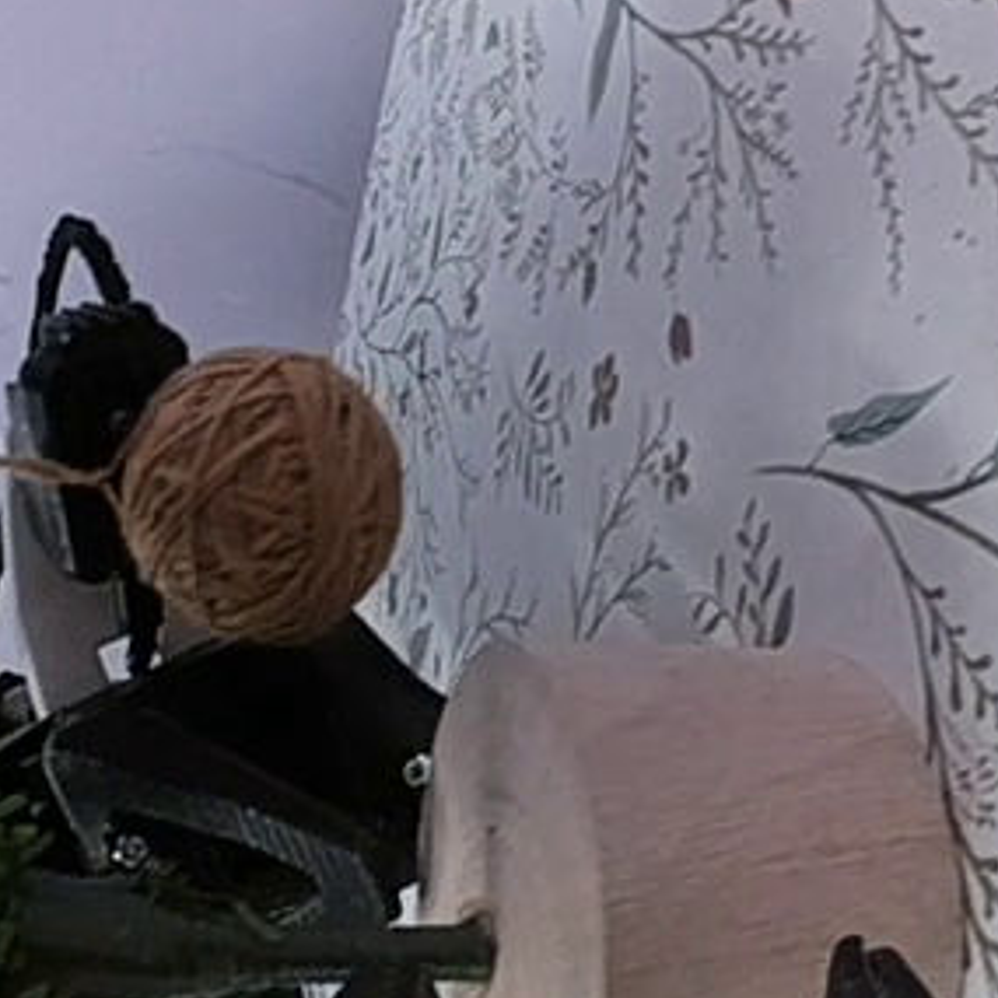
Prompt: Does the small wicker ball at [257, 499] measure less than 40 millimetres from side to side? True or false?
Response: False

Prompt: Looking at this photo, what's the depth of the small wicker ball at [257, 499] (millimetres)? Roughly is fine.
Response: Looks like 203 millimetres.

